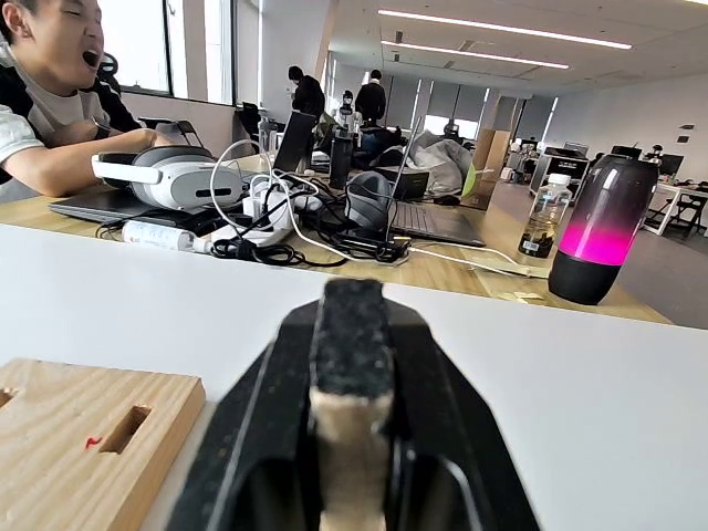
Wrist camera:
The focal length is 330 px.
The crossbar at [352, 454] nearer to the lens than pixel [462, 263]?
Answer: yes
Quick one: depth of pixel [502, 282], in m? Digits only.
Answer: 0.585
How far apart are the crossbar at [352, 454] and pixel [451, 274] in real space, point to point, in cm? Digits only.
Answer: 55.7
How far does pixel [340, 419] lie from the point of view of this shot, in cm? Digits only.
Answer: 6.1
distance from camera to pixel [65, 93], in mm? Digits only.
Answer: 823
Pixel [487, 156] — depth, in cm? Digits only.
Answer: 117.7
